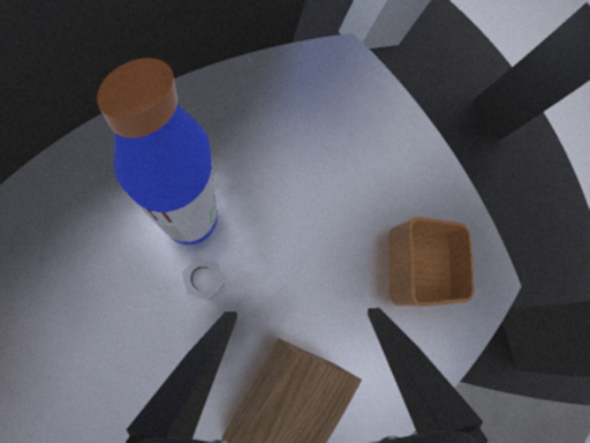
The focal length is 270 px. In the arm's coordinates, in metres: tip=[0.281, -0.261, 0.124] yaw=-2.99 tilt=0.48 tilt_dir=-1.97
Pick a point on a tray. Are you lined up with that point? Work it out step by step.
Tray: pixel (432, 263)
Going straight down, the gripper lands at: (271, 305)
Gap right in the image ≈ 0.188 m
Gap up in the image ≈ 0.034 m
Image right, in the arm's axes = (cos(yaw), sin(yaw)) = (cos(-2.99), sin(-2.99)) = (-0.989, -0.151)
Image up, in the arm's axes = (-sin(yaw), cos(yaw)) = (0.151, -0.989)
Move = gap right × image right + gap up × image up = 0.188 × (-0.989, -0.151) + 0.034 × (0.151, -0.989) = (-0.181, -0.062) m
New position = tip + move = (0.281, -0.261) + (-0.181, -0.062) = (0.100, -0.323) m
Length of the move = √((-0.181)² + (-0.062)²) = 0.191 m
Lined up (within 0.02 m)? 0.191 ≥ 0.02, so no
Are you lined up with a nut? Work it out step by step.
Nut: pixel (188, 278)
Going straight down, the gripper lands at: (271, 305)
Gap right in the image ≈ -0.073 m
Gap up in the image ≈ 0.022 m
Image right, in the arm's axes = (cos(yaw), sin(yaw)) = (cos(-2.99), sin(-2.99)) = (-0.989, -0.151)
Image up, in the arm's axes = (-sin(yaw), cos(yaw)) = (0.151, -0.989)
Move = gap right × image right + gap up × image up = -0.073 × (-0.989, -0.151) + 0.022 × (0.151, -0.989) = (0.076, -0.011) m
New position = tip + move = (0.281, -0.261) + (0.076, -0.011) = (0.357, -0.272) m
Length of the move = √(0.076² + (-0.011)²) = 0.077 m
Lined up (within 0.02 m)? 0.077 ≥ 0.02, so no
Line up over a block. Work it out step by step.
Block: pixel (293, 399)
Going straight down, the gripper lands at: (271, 305)
Gap right in the image ≈ 0.004 m
Gap up in the image ≈ -0.068 m
Image right, in the arm's axes = (cos(yaw), sin(yaw)) = (cos(-2.99), sin(-2.99)) = (-0.989, -0.151)
Image up, in the arm's axes = (-sin(yaw), cos(yaw)) = (0.151, -0.989)
Move = gap right × image right + gap up × image up = 0.004 × (-0.989, -0.151) + (-0.068) × (0.151, -0.989) = (-0.014, 0.067) m
New position = tip + move = (0.281, -0.261) + (-0.014, 0.067) = (0.267, -0.194) m
Length of the move = √((-0.014)² + 0.067²) = 0.068 m
Lined up before the move (within 0.02 m)? 0.068 ≥ 0.02, so no
